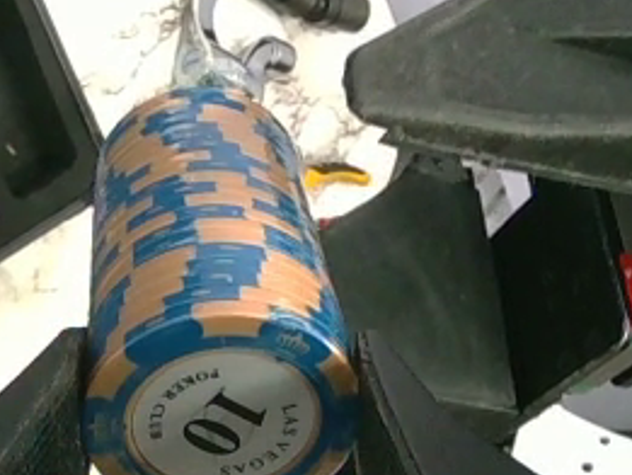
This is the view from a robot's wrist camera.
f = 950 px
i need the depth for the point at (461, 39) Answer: It's about 14.6cm away.
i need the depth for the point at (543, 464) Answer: It's about 48.4cm away.
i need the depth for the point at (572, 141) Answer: It's about 14.1cm away.
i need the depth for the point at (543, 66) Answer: It's about 15.0cm away.
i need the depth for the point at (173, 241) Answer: It's about 13.8cm away.
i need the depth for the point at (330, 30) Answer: It's about 63.8cm away.
